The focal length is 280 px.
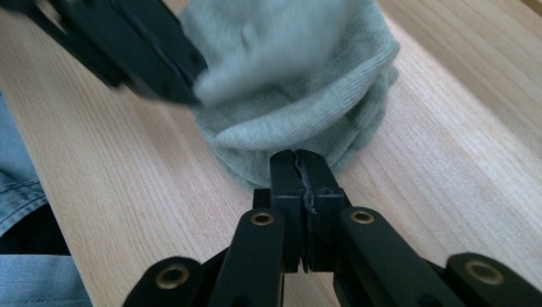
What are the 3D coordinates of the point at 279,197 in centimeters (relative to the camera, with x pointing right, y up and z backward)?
(0.2, -1.0, -6.4)

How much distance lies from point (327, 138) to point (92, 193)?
108 mm

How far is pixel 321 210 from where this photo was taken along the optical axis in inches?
2.43

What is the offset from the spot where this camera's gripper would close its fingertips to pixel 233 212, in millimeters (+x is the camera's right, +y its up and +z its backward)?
(-24, -18, -2)

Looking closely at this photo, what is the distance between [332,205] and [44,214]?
0.773 feet

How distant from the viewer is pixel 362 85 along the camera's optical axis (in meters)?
0.068

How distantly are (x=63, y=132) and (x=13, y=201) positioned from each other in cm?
11.4

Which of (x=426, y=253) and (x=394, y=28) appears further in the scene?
(x=394, y=28)

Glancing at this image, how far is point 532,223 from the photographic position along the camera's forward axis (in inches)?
3.83

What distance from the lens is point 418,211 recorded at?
10.3 centimetres

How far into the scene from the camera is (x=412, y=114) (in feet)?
0.368

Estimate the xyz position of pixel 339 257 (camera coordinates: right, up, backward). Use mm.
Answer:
(16, -24, -64)

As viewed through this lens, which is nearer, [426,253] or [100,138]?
[426,253]

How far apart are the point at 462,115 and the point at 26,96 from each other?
0.209m

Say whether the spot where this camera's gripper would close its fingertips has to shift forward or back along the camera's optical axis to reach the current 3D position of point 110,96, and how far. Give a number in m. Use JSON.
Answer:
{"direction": "forward", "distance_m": 0.025}

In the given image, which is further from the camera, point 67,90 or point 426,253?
point 67,90

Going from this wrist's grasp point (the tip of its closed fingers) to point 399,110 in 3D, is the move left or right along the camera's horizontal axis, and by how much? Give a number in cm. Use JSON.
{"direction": "right", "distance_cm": 4.4}

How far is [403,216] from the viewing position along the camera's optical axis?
0.104m

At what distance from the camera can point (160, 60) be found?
75 millimetres

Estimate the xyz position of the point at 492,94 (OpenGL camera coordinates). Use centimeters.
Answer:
(8.8, 2.3, -10.9)

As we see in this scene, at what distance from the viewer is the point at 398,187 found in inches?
4.20

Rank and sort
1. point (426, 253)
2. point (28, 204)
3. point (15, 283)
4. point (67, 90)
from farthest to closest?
point (28, 204) > point (15, 283) > point (67, 90) > point (426, 253)

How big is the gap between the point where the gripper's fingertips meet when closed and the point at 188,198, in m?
0.046

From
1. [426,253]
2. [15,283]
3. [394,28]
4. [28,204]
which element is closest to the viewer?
[426,253]

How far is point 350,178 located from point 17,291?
20.0cm

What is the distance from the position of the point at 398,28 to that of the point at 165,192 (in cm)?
12.5

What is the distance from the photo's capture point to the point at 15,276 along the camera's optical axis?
166 mm
